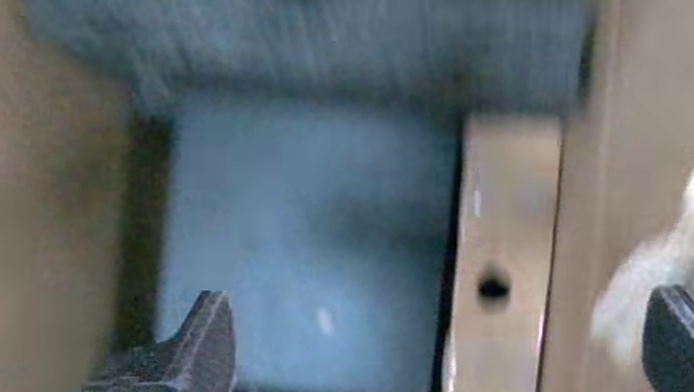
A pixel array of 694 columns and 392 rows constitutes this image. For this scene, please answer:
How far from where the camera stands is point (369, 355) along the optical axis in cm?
45.0

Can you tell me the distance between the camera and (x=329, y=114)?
0.459m

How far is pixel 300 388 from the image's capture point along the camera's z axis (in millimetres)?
453

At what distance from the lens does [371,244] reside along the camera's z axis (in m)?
0.454

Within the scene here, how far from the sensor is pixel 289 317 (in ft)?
1.499

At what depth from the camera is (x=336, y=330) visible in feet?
1.487

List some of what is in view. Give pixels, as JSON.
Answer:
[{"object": "box", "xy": [496, 314]}]

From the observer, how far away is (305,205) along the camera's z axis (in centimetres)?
46.0

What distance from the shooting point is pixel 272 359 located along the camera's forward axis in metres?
0.456
